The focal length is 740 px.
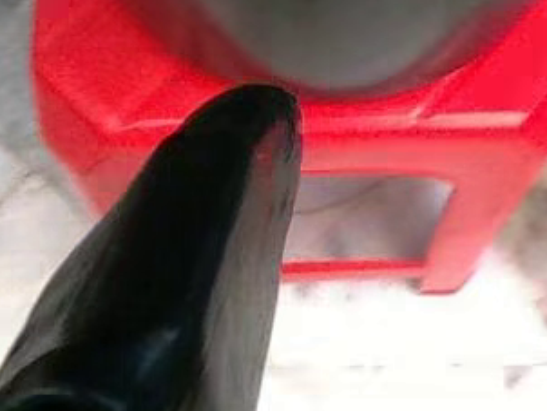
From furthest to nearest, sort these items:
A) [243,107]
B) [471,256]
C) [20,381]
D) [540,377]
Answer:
[540,377] > [471,256] > [243,107] > [20,381]

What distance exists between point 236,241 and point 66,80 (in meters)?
0.297

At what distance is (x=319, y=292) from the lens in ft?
2.468

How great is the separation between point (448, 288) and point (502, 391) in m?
0.123

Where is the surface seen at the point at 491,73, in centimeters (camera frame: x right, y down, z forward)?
(10.5, -6.3, 34.1)

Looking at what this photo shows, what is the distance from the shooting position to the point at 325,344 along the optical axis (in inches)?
29.18

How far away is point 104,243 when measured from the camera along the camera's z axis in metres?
0.068

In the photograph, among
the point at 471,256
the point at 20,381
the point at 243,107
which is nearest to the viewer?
the point at 20,381

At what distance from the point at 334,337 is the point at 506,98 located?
0.444m

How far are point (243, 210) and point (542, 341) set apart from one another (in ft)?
2.407

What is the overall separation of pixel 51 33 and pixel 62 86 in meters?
0.027

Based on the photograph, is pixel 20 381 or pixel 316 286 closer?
pixel 20 381

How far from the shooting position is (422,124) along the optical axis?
33.9 centimetres

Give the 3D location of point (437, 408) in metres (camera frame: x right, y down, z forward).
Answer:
(0.161, 0.198, 0.724)

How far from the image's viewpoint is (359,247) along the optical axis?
0.757 meters

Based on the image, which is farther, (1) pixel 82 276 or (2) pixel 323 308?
(2) pixel 323 308

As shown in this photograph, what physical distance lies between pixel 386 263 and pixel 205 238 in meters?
0.586

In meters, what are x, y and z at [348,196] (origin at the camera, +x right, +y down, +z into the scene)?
(0.079, -0.009, 0.767)

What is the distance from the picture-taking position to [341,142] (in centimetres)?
34.6

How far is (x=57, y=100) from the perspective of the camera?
0.348 metres

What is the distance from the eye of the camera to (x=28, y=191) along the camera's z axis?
78.6 centimetres

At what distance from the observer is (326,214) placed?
765 millimetres
